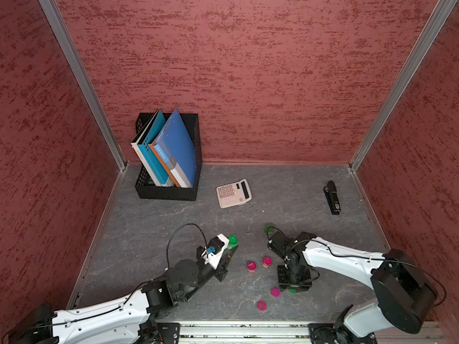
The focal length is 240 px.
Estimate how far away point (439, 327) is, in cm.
77.6
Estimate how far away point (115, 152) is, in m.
1.17
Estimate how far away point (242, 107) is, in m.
1.01
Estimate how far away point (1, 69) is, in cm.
60.1
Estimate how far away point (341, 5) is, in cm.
74.2
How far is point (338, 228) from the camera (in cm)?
101.0
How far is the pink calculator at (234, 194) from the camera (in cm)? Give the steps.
Real size: about 15.2 cm
Endpoints: (217, 198), (251, 190)
Size in the image = sqrt((251 - 217)^2 + (198 - 190)^2) = 35 px
Distance from the camera = focal length * real size / size in the image = 240 * 15.2 / 35 = 104.2 cm
